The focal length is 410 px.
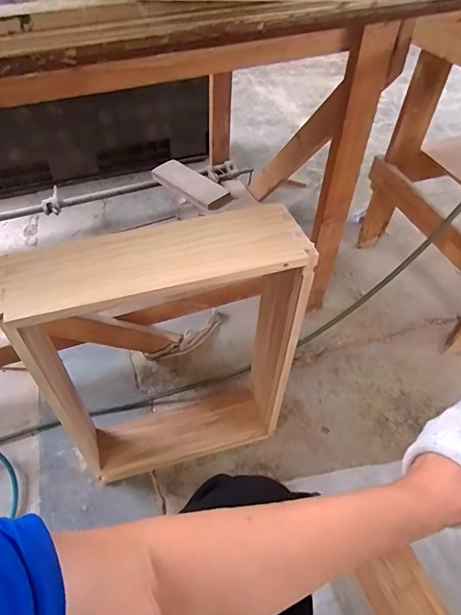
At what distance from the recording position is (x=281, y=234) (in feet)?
1.78

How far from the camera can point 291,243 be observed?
20.91 inches

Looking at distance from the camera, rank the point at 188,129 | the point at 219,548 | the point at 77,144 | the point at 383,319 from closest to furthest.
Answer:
the point at 219,548
the point at 383,319
the point at 77,144
the point at 188,129

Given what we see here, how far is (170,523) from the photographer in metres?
0.32

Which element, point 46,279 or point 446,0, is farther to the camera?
point 446,0

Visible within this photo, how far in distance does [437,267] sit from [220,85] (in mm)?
850

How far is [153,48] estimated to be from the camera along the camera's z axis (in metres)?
0.48

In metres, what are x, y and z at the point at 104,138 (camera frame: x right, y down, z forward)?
(-0.460, -0.618, 1.427)

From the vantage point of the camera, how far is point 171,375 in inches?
39.76

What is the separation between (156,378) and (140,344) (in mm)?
95

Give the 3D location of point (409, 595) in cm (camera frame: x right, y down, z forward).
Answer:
(30.0, 48.9, 73.8)

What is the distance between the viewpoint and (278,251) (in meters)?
0.53

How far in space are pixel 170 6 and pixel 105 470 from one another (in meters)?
0.82

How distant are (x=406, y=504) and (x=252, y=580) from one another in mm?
129

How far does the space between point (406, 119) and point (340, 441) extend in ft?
2.60

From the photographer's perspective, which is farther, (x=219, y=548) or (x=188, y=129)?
(x=188, y=129)

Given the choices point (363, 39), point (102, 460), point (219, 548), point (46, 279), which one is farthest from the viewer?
point (102, 460)

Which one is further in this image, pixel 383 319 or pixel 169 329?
pixel 383 319

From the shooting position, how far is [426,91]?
3.291 feet

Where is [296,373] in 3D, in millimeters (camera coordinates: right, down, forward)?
(161, 164, 1044)

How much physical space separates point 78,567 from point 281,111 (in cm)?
204.1

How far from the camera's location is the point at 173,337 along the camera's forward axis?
1.03 m

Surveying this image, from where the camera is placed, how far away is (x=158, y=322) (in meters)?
0.99
